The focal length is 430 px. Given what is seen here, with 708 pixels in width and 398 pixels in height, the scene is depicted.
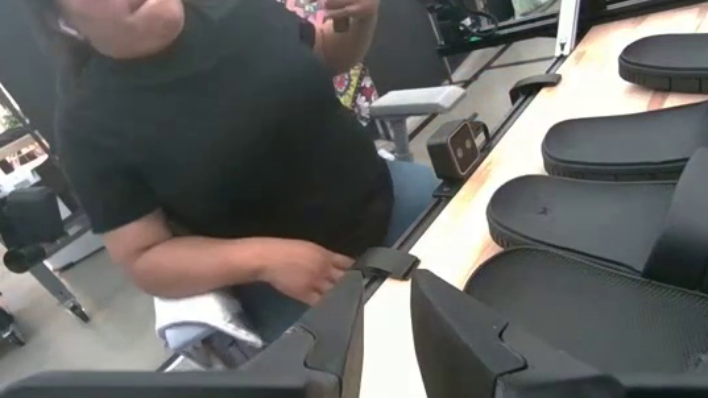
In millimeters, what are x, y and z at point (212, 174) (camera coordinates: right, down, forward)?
(-160, -27, 479)

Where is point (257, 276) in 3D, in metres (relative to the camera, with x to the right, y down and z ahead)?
(-0.102, 0.082, 0.445)

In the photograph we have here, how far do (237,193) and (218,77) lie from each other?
0.436ft

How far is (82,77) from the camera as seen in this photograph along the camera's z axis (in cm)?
46.4

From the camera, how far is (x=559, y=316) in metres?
0.229

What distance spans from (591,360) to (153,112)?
458 mm

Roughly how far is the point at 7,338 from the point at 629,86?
3.140m

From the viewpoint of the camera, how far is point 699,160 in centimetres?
24.3

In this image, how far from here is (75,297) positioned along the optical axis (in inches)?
100.30

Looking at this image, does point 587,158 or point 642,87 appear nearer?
point 587,158

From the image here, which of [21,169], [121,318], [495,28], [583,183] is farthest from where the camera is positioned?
[121,318]

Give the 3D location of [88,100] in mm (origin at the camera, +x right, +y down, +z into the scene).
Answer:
(-288, -106, 455)

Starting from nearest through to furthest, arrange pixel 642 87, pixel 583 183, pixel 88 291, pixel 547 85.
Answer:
1. pixel 583 183
2. pixel 642 87
3. pixel 547 85
4. pixel 88 291

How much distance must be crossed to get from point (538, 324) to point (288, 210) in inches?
13.96

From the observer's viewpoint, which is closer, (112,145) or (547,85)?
(112,145)

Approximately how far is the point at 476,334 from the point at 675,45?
1.734 ft

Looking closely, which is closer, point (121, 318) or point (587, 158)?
point (587, 158)

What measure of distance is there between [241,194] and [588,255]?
14.40 inches

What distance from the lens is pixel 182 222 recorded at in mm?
512

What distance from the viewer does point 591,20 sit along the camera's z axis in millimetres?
667

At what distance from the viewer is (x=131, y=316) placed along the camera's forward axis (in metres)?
2.097

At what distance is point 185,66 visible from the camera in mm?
471

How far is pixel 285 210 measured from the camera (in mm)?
527
